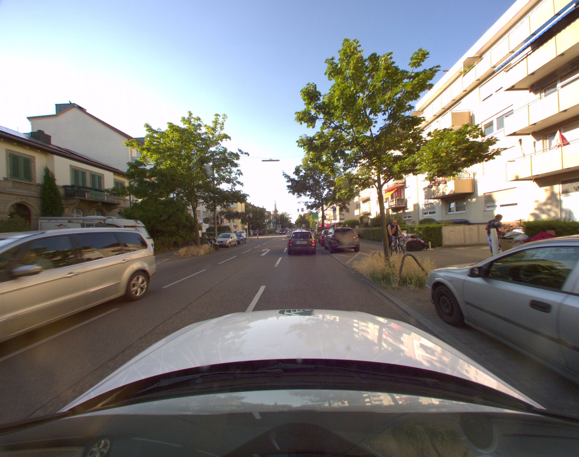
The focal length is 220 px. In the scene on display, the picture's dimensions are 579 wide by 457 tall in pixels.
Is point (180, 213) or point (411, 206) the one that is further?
point (411, 206)

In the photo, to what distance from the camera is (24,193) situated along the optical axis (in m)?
14.7

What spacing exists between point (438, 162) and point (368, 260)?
3.28 metres

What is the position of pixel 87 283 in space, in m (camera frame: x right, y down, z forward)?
(-3.70, 1.01, 3.89)

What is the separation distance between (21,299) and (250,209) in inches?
2906

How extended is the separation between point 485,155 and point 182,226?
74.9 ft

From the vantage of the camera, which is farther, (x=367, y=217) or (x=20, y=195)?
(x=367, y=217)

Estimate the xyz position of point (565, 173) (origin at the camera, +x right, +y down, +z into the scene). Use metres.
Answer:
(14.48, -2.86, 11.56)

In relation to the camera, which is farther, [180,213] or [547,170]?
[180,213]

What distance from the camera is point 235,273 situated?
25.0ft

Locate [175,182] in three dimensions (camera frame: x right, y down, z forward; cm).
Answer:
(-650, -244, 1196)

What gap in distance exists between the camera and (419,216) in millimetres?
25429

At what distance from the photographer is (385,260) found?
6749 millimetres

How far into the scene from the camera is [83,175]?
60.8 feet

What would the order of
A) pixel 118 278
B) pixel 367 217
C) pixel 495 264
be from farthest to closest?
1. pixel 367 217
2. pixel 118 278
3. pixel 495 264

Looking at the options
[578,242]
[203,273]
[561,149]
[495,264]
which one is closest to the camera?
[578,242]

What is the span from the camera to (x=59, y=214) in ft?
52.1

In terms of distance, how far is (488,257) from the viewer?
2.73 m

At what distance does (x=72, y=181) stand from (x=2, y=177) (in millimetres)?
3850

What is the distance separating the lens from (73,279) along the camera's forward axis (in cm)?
366

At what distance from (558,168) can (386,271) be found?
12.1m

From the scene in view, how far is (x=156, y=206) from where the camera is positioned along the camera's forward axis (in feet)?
44.1

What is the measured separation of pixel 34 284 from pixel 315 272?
6.27m
